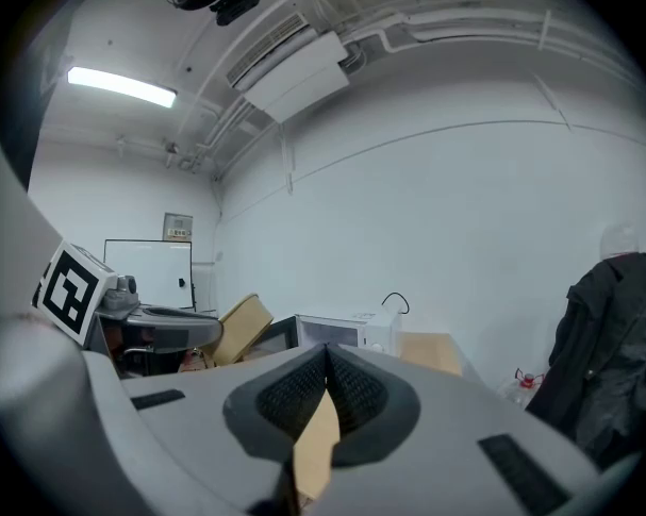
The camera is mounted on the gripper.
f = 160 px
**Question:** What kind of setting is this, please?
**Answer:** It is an indoor room with plain, pale walls and exposed pipes along the ceiling.

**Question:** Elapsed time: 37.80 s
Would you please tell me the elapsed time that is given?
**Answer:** The elapsed time given is 37.80 s.

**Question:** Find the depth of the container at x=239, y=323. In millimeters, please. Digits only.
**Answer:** 187

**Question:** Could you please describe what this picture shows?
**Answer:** A fisheye view from a gripper with dark, textured fingers shows a room with pale walls, a ceiling-mounted unit, a whiteboard, a cube with a black-and-white marker, and a dark jacket on the right.

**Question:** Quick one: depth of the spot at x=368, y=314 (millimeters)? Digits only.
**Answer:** 592

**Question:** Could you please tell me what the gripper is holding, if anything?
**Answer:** Nothing that can be seen.

